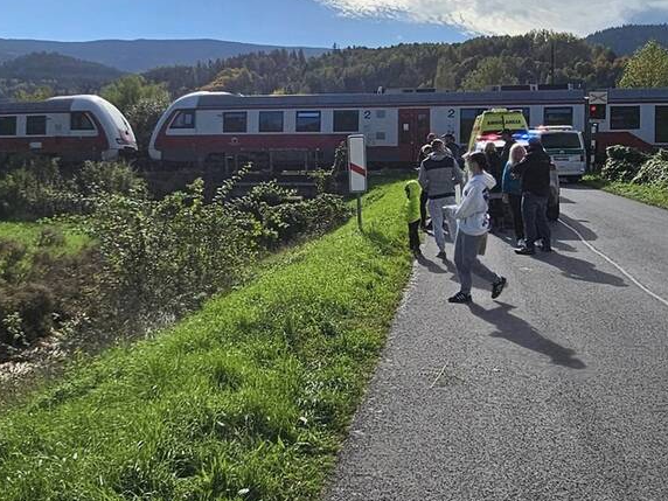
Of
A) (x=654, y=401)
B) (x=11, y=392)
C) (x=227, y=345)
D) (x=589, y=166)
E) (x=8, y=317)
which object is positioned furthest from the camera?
(x=589, y=166)

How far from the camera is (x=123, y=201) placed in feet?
39.7

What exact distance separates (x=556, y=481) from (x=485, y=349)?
9.14 ft

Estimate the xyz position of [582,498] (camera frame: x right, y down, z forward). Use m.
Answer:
(1.20, 1.20, 4.03)

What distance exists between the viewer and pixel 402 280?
34.2ft

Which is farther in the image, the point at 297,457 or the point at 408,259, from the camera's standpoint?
the point at 408,259

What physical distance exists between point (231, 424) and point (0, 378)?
5864mm

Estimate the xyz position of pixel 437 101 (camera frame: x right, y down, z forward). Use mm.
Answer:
(4053, -5914, 30888)

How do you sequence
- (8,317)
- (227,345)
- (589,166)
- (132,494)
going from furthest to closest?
(589,166) > (8,317) > (227,345) > (132,494)

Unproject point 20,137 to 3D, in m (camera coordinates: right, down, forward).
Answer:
(-13.42, -4.82, 32.11)

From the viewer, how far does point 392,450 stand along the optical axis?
183 inches

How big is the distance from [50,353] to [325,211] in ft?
36.6

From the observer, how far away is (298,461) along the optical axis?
14.4 ft

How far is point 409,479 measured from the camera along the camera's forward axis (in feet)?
13.9

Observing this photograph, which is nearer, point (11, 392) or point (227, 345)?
point (227, 345)

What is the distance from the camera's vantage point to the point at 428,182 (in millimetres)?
11281

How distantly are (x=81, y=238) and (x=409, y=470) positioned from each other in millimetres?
16847

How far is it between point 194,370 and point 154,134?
27.4 m

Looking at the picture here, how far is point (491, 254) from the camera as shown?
12.4 m

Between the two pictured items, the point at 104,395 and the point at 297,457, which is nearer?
the point at 297,457

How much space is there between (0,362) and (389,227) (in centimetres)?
742

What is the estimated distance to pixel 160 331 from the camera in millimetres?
9306

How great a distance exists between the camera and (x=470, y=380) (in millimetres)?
6062
